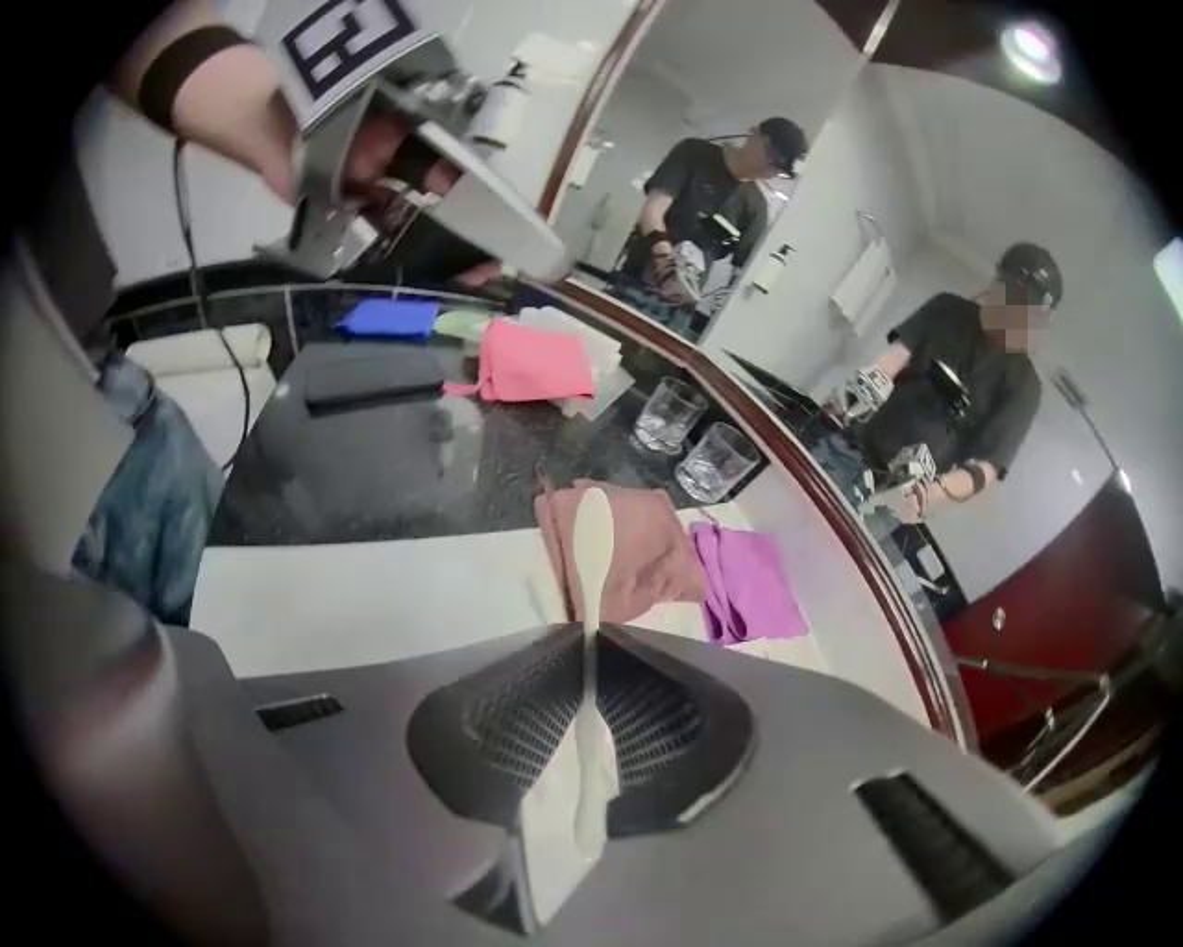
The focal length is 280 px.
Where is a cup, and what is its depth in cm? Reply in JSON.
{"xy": [725, 455], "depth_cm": 33.9}
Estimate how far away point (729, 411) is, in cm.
40.1
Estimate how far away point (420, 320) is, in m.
0.398
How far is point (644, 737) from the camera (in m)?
0.069
